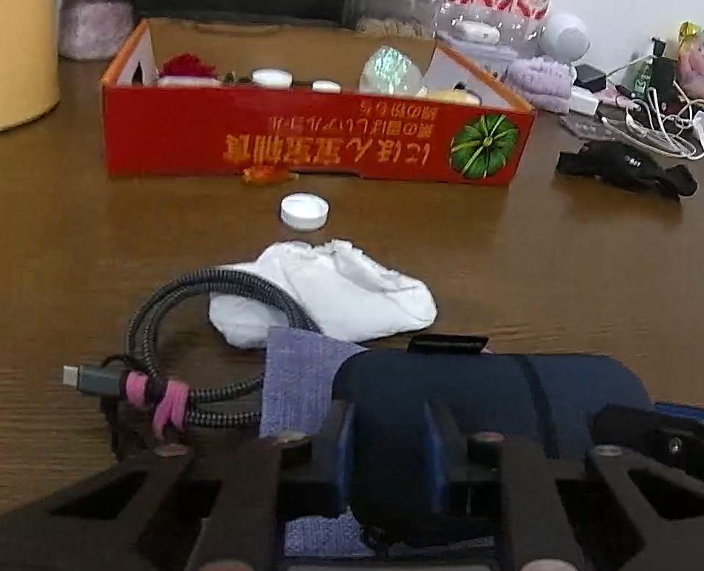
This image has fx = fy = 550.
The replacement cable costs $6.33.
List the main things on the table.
red box, white cap, white cloth item, coiled cable, purple cloth, dark blue case, black strap-like item, white cords
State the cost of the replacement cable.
The replacement cable costs $6.33.
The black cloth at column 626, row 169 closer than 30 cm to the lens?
no
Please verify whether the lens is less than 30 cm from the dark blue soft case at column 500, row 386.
yes
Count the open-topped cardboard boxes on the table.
one
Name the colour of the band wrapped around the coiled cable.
The band around the coiled cable is pink.
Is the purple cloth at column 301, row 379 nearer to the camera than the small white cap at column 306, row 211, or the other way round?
the purple cloth
